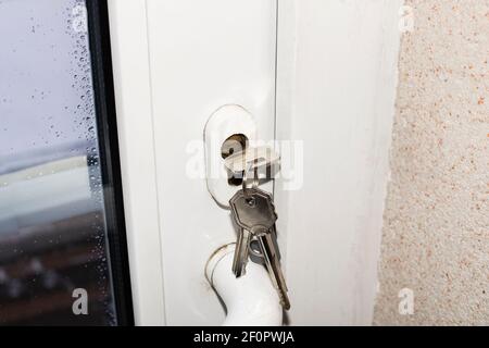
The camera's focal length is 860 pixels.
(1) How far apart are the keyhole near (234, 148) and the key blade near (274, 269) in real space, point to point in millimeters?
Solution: 69 mm
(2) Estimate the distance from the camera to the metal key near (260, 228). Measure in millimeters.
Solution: 457 mm
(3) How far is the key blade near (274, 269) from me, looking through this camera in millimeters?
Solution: 465 mm
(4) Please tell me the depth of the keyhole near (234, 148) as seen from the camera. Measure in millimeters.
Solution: 469 mm
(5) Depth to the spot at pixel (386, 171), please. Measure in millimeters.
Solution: 505 mm
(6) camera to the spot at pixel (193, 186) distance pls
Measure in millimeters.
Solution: 471 mm
